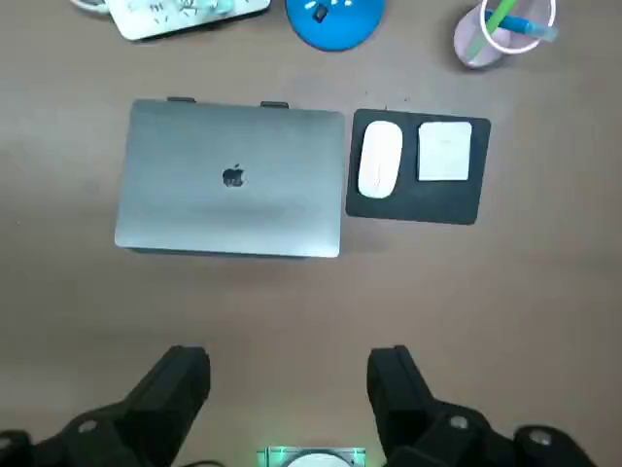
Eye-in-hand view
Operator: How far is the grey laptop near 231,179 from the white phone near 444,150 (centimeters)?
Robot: 31.5 cm
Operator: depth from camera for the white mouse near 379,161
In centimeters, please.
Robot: 55.4 cm
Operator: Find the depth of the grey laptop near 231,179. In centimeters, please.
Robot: 52.0 cm
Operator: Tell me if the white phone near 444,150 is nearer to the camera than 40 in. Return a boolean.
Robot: true
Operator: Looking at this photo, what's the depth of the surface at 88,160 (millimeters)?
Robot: 577 mm
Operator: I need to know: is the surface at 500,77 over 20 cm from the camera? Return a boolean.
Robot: true
